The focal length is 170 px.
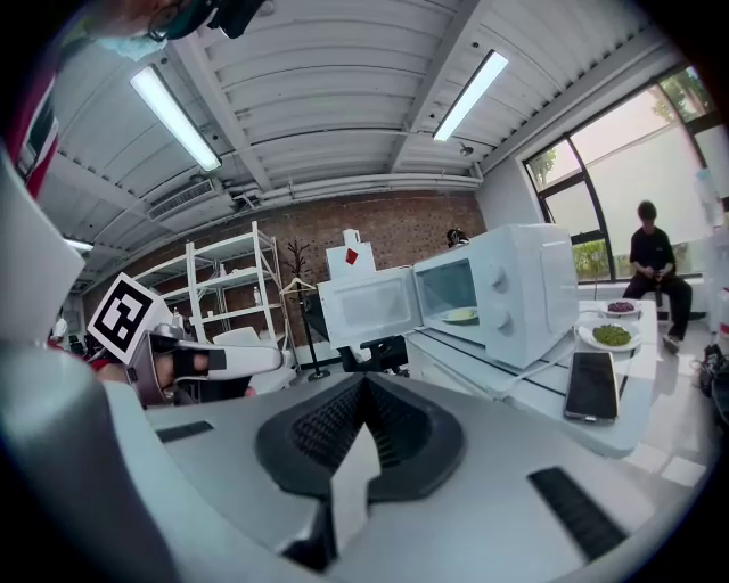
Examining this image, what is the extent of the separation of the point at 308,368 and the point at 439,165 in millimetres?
3782

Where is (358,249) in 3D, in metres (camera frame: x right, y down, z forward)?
(-0.045, -0.392, 1.797)

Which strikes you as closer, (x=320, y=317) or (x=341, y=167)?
(x=320, y=317)

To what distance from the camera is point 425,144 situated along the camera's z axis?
6.255 ft

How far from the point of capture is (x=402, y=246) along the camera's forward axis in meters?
2.48

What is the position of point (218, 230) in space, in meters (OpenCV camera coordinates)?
(-2.200, -0.859, 2.101)

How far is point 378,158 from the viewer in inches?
85.33

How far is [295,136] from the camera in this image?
1373 mm

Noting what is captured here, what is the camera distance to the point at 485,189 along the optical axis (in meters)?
2.44

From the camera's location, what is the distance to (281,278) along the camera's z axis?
2212mm

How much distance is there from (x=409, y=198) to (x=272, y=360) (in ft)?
9.69

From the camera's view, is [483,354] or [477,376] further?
[483,354]

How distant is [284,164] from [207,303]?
220.6 cm

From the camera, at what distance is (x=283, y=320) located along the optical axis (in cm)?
215.1

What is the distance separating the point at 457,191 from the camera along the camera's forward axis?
2.69 metres

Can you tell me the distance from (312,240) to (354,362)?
1.75m

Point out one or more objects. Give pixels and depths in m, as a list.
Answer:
- plate (460, 315): 0.451 m

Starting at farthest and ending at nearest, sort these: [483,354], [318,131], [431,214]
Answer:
[431,214] > [318,131] > [483,354]
